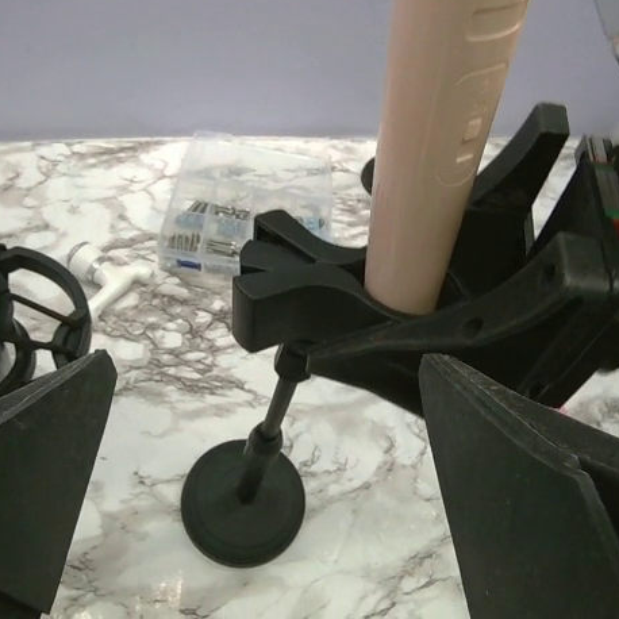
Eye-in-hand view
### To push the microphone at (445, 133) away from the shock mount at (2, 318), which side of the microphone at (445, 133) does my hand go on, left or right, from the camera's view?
Left.

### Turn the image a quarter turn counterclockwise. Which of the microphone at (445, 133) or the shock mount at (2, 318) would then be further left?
The microphone.

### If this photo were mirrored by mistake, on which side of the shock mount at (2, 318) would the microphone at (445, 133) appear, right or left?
Left.

